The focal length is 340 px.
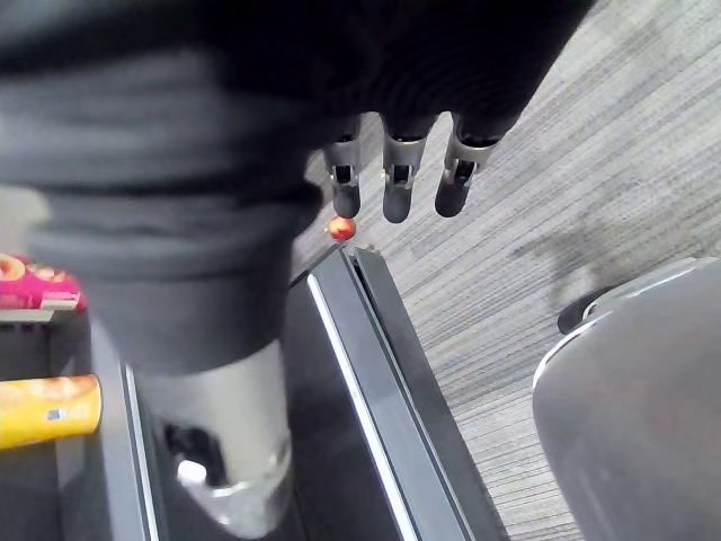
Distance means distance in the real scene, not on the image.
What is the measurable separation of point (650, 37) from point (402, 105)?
2.254ft

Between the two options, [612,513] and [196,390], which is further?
[612,513]

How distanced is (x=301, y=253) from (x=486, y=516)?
2.212 ft

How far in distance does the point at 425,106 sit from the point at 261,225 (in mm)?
43

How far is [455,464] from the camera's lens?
1.814ft

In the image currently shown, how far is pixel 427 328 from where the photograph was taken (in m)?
0.686

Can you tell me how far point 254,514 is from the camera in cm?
10.2

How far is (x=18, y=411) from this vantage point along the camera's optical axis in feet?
1.090

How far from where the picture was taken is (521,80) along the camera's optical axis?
70 millimetres

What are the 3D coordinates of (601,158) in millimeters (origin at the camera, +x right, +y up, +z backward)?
(386, 194, -528)

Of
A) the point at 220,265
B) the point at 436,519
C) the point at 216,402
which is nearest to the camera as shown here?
the point at 220,265

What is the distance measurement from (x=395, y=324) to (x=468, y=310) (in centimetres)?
13.8

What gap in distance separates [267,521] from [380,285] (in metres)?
0.570

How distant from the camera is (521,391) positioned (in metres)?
0.579

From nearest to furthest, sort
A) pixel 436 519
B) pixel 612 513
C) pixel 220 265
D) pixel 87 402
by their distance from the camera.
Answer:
pixel 220 265 < pixel 612 513 < pixel 87 402 < pixel 436 519

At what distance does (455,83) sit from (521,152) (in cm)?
62.8

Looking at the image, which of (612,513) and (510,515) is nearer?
(612,513)

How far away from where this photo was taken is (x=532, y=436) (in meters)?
0.567

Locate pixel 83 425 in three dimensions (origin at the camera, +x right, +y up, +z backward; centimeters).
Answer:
(-29.2, -15.5, -36.6)

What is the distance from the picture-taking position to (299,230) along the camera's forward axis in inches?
2.40

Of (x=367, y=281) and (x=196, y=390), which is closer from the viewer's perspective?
(x=196, y=390)

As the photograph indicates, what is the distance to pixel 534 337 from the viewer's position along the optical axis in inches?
22.53

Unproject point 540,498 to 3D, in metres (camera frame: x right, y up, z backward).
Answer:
(0.306, -0.352, -0.552)
